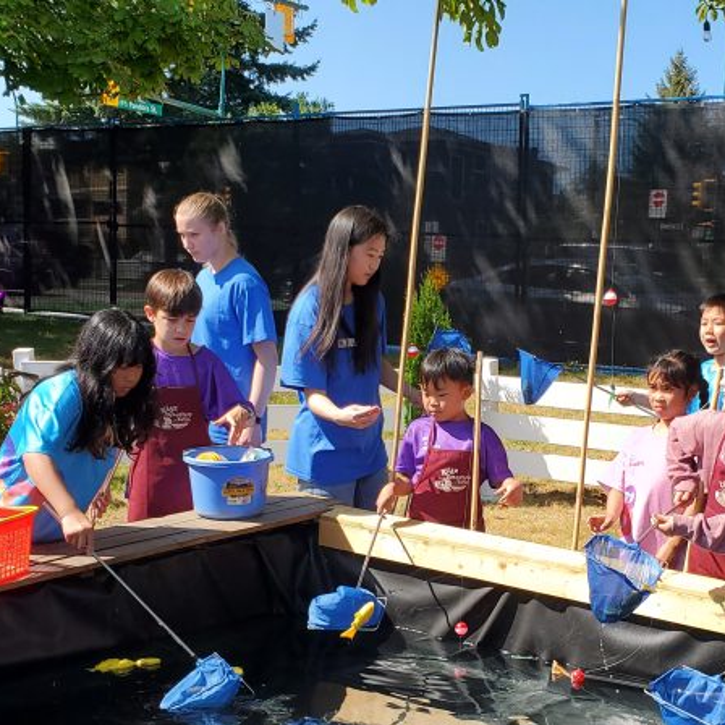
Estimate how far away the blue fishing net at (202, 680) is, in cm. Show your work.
Endpoints: (218, 654), (164, 711)
True span ≈ 22.8 cm
Span in the image = √((218 − 164)² + (711 − 654)²) = 79 px
Focal length ≈ 1230 px
Depth = focal length × true span / span in the image = 1230 × 22.8 / 79 = 355.0 cm
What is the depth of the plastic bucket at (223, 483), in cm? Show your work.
Endpoints: (183, 457), (273, 457)
True span ≈ 32.2 cm
Span in the image = 273 − 183 = 90 px
Depth = focal length × true span / span in the image = 1230 × 32.2 / 90 = 440.1 cm
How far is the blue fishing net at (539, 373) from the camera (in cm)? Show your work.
Endpoints: (528, 351), (528, 405)
True span ≈ 21.4 cm
Span in the image = 405 − 351 = 54 px
Depth = focal length × true span / span in the image = 1230 × 21.4 / 54 = 487.4 cm
